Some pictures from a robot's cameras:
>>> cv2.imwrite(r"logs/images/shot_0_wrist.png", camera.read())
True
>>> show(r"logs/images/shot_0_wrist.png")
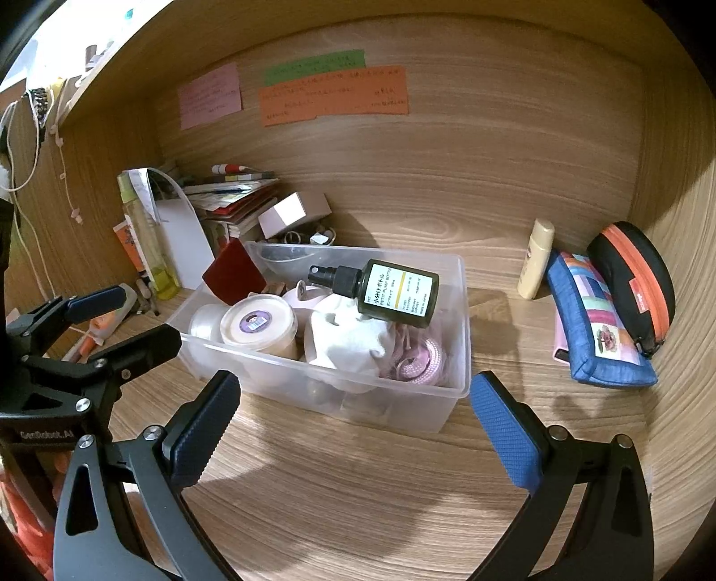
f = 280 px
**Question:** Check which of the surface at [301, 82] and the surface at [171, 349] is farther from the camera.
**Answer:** surface at [301, 82]

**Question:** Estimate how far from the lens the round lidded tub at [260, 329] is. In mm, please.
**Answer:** 210

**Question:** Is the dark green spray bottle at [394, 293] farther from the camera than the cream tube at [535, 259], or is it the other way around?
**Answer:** cream tube

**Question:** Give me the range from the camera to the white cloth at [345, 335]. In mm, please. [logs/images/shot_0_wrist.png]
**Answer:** 194

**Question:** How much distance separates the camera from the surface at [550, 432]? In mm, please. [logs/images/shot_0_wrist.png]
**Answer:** 63

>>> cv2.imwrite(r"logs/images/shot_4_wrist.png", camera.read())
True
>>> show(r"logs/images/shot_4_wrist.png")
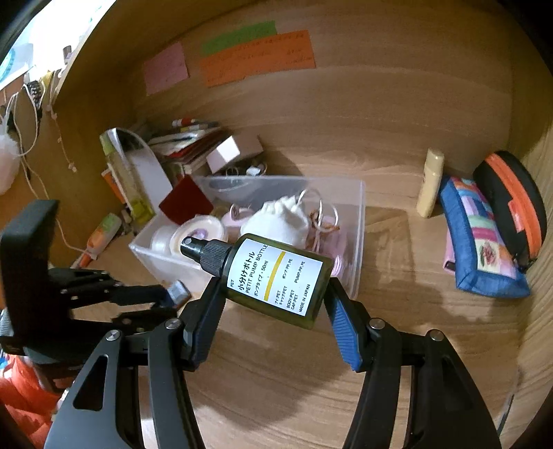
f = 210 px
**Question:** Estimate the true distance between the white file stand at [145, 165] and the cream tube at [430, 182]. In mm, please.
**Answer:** 450

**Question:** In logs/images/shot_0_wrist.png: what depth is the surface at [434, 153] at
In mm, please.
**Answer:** 280

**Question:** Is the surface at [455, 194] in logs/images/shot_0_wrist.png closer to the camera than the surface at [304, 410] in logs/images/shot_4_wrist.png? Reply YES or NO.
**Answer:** NO

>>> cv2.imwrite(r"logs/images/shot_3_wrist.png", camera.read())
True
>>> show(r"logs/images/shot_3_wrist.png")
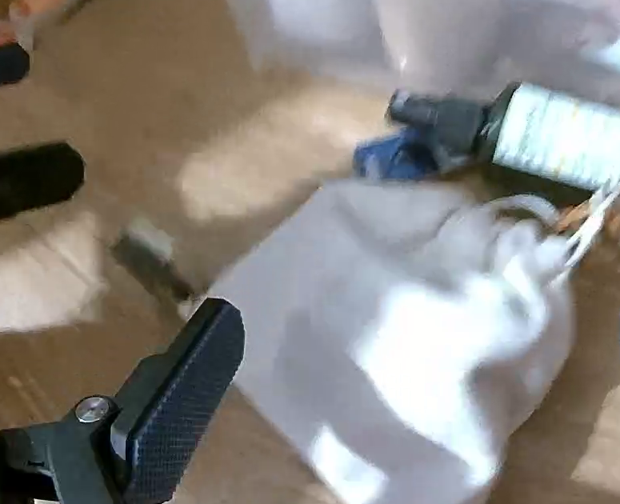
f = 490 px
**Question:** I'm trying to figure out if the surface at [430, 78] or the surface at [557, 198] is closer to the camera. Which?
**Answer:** surface at [557, 198]

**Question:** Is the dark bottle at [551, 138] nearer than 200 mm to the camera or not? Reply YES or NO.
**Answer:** YES

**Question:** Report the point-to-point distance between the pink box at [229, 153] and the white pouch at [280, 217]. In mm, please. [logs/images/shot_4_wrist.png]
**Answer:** 177

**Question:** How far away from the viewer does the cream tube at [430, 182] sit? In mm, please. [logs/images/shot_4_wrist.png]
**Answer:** 220

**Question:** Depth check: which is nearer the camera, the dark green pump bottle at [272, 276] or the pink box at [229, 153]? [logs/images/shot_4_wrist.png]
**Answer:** dark green pump bottle

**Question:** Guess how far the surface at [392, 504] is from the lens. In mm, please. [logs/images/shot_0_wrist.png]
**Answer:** 152

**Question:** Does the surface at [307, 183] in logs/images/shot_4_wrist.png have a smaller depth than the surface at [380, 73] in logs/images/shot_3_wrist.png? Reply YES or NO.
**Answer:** NO

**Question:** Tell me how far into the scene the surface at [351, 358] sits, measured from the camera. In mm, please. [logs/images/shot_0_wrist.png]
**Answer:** 185

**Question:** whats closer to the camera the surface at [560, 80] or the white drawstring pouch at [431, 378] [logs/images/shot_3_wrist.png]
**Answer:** white drawstring pouch at [431, 378]

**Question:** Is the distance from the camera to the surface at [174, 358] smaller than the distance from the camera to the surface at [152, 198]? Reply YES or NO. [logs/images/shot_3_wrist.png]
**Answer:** YES

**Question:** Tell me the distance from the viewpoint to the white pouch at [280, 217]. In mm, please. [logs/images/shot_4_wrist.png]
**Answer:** 182

